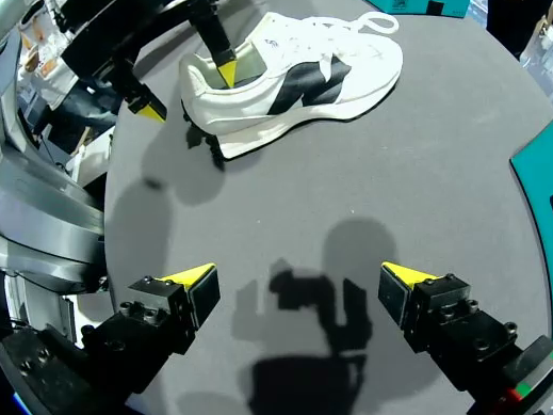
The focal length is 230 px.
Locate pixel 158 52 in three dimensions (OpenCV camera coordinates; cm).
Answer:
(-31.1, -37.2, 41.1)

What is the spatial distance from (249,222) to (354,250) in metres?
0.11

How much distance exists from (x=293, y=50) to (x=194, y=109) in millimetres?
114

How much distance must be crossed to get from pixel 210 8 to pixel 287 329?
0.30 metres

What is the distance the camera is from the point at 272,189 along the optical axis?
24.6 centimetres

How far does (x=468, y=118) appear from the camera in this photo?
8.58 inches

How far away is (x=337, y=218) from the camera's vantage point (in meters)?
0.22

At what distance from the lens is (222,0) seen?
460 mm

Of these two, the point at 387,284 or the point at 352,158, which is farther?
the point at 352,158

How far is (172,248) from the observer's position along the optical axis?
0.25m

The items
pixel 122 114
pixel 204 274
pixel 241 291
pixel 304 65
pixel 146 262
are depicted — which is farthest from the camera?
pixel 122 114

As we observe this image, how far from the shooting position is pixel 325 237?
0.22 metres

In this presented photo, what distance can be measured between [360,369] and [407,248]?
0.14m

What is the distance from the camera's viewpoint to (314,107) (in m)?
0.24

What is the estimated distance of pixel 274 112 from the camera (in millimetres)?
223

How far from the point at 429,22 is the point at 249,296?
24.68 inches

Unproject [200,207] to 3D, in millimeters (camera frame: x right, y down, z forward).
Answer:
(-90, 1, 257)

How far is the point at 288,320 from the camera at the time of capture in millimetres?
203

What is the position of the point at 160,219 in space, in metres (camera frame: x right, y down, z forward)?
(-0.150, 0.018, 0.264)

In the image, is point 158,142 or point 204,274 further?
point 158,142

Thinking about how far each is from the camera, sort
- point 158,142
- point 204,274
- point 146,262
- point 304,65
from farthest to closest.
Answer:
point 158,142 → point 146,262 → point 304,65 → point 204,274

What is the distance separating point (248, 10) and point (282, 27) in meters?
0.36

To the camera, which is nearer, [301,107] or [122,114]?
[301,107]
